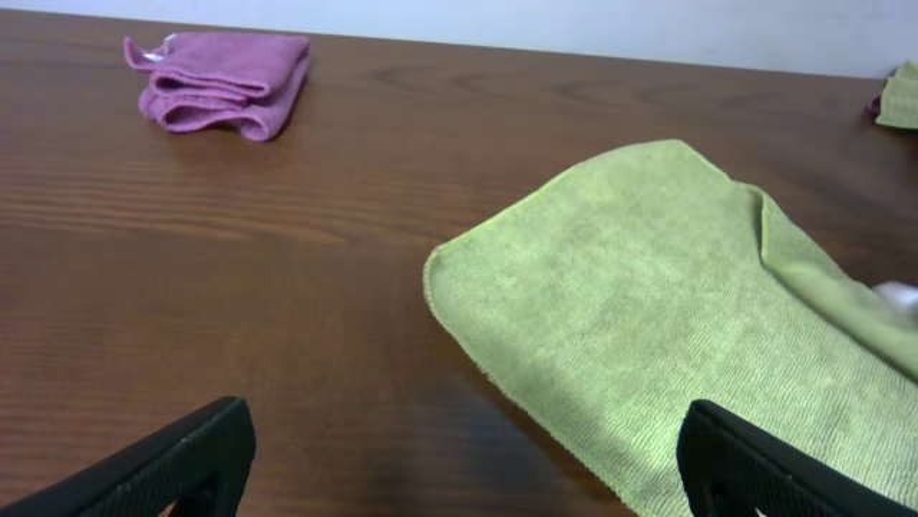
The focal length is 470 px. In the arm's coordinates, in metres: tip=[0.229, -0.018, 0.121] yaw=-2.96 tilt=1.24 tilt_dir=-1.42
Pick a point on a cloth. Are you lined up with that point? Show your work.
Cloth: pixel (641, 295)
Going straight down, the gripper lands: below the picture
Error right in the picture ≈ 0.133 m
Error up in the picture ≈ 0.158 m
Picture right, in the arm's axes = (cos(yaw), sin(yaw)) = (cos(-2.96), sin(-2.96)) = (-0.984, -0.181)
Picture up, in the arm's axes = (-sin(yaw), cos(yaw)) = (0.181, -0.984)
Move = error right × picture right + error up × picture up = 0.133 × (-0.984, -0.181) + 0.158 × (0.181, -0.984) = (-0.102, -0.180) m
New position = tip + move = (0.229, -0.018) + (-0.102, -0.180) = (0.127, -0.198) m
Length of the move = √((-0.102)² + (-0.180)²) = 0.207 m
Lined up (within 0.02 m)? 0.207 ≥ 0.02, so no
